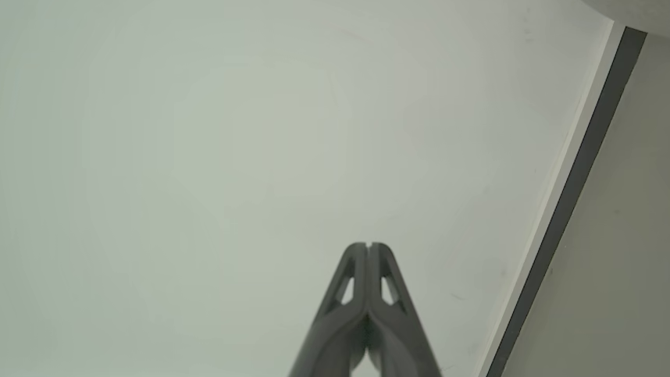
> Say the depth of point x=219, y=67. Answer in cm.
64.6 centimetres
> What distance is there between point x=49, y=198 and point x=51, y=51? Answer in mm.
272 millimetres
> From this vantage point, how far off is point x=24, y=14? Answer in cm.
61.3 centimetres
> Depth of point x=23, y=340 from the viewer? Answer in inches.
36.1 inches
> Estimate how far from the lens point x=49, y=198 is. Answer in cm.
75.0 centimetres
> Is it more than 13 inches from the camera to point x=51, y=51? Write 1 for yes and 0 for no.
1
